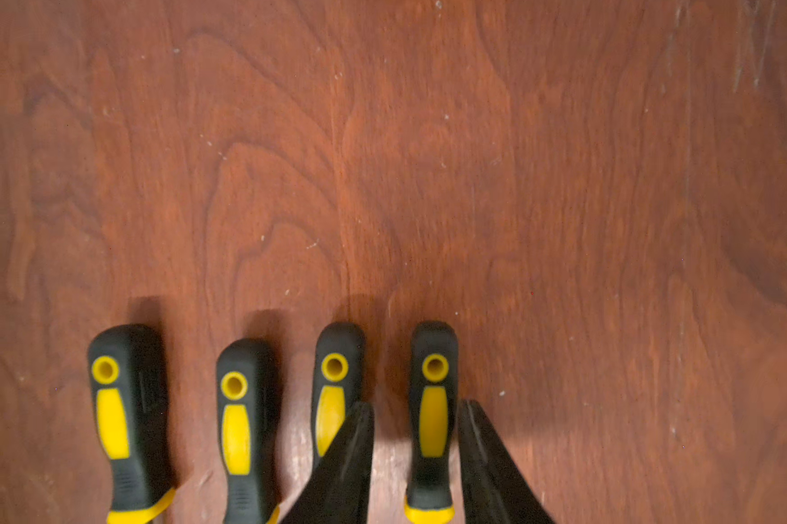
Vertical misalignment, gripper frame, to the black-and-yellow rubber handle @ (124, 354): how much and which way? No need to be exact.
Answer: Up 2 cm
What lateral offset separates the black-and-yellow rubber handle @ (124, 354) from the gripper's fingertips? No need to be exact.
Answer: Left 10 cm
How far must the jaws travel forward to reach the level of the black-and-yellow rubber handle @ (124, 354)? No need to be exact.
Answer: ~1 cm
